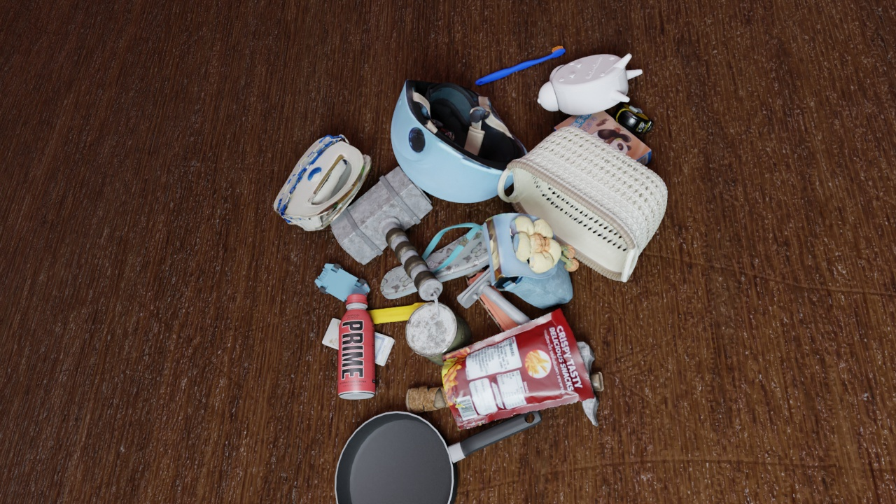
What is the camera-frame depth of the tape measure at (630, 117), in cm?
108.4
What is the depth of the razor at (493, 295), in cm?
102.2
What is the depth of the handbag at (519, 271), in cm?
97.8
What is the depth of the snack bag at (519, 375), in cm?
95.1
